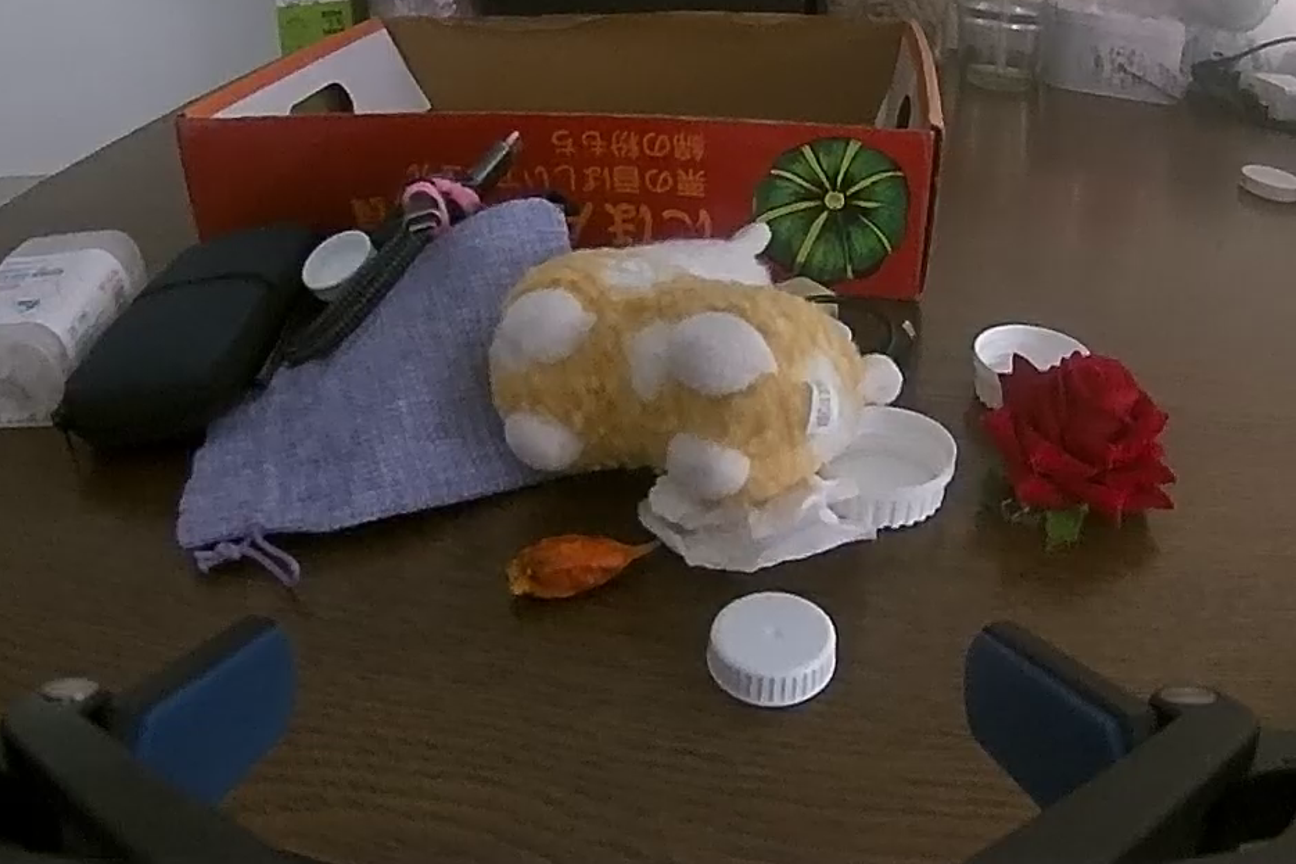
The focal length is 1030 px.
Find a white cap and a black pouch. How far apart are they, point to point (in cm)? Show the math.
White cap: at (772, 646), depth ≈ 23.2 cm
Black pouch: at (187, 333), depth ≈ 33.5 cm
Gap across the image ≈ 20.2 cm
Depth gap = 33.5 − 23.2 = 10.3 cm
Distance = √(gap across the image² + depth gap²) = √(20.2² + 10.3²) = 22.7 cm
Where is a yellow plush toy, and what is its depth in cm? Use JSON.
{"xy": [674, 373], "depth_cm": 25.0}
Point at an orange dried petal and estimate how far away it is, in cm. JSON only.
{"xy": [570, 563], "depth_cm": 25.9}
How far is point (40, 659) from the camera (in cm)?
24.2
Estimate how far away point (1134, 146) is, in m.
0.587
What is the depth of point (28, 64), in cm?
107.7
